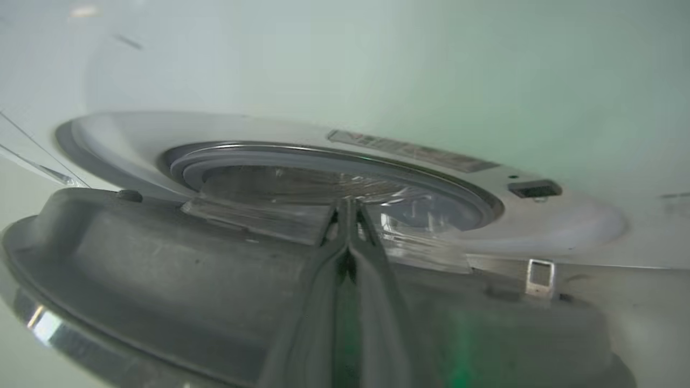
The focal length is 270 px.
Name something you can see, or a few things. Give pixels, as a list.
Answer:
- grey gasket (323, 161)

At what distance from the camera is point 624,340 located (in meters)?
0.41
